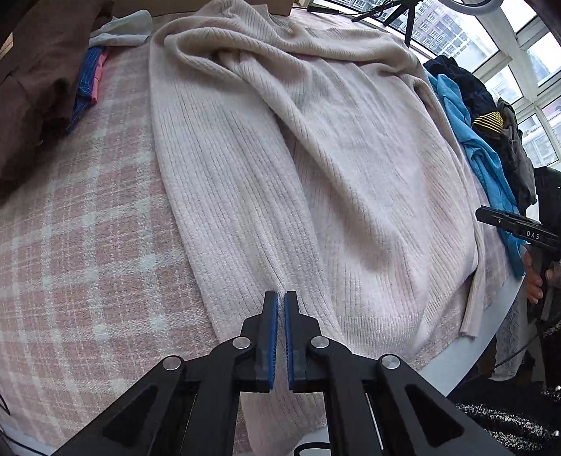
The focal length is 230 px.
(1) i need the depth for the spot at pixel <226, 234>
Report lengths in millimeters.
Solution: About 139mm.
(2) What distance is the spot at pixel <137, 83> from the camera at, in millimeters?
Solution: About 158mm.
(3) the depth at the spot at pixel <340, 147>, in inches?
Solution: About 7.4in.
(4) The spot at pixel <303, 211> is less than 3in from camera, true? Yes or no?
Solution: No.
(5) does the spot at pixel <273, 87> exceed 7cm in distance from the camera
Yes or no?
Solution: Yes.
